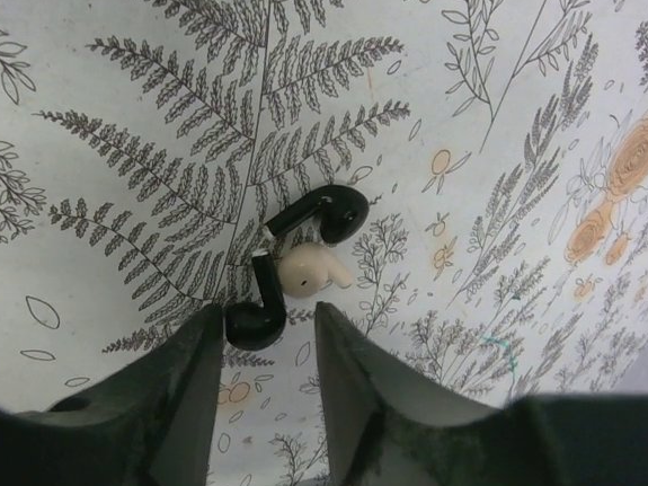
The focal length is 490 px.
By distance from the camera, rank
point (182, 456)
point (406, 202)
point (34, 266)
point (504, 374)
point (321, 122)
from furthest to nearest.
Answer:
1. point (504, 374)
2. point (406, 202)
3. point (321, 122)
4. point (34, 266)
5. point (182, 456)

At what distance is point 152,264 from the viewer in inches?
5.05

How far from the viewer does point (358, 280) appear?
177 mm

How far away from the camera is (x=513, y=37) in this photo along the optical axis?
16.4cm

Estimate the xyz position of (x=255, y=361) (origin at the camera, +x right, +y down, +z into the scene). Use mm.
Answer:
(-24, 41, 167)

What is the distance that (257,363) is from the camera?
168mm

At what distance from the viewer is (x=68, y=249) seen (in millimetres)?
113

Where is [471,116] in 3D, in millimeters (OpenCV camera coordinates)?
(49, -42, 170)

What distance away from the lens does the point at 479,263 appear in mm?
214

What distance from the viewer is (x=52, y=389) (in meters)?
0.13

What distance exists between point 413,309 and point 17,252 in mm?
147

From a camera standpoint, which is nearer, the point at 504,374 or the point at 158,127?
the point at 158,127

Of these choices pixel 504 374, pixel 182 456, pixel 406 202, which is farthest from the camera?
pixel 504 374

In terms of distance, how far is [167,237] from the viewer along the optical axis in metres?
0.13

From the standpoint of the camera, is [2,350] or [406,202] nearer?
[2,350]

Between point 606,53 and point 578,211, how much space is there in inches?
2.84

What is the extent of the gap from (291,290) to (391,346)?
73 millimetres

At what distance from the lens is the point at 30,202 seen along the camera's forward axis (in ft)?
0.34

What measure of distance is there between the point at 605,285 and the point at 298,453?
202 mm

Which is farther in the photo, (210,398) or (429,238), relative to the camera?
(429,238)

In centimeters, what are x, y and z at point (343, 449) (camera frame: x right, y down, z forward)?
(0.3, 4.0, 9.3)

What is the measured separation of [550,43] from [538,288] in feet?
0.40

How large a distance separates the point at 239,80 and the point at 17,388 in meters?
0.10
